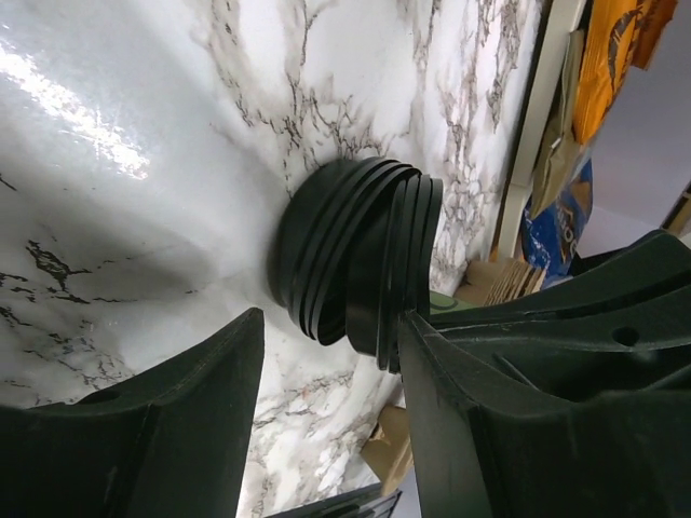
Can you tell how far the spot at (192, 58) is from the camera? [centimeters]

Roughly 11.5 centimeters from the viewpoint.

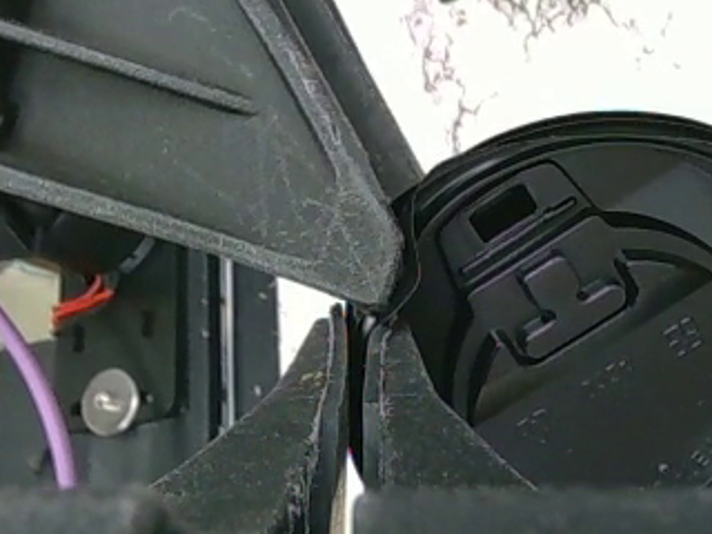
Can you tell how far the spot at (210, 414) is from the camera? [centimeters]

Roughly 39.1 centimeters from the viewpoint.

